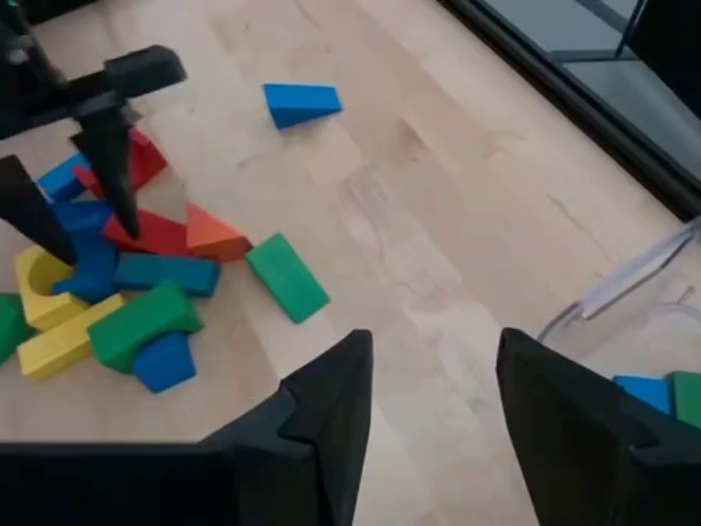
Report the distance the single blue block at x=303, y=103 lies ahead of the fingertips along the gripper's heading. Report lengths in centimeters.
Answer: 32.4 cm.
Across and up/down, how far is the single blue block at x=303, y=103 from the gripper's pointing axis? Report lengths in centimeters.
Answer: 9.2 cm to the left, then 4.4 cm up.
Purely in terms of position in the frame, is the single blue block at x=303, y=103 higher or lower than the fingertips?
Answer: Higher.
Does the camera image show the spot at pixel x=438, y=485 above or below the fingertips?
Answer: Below.
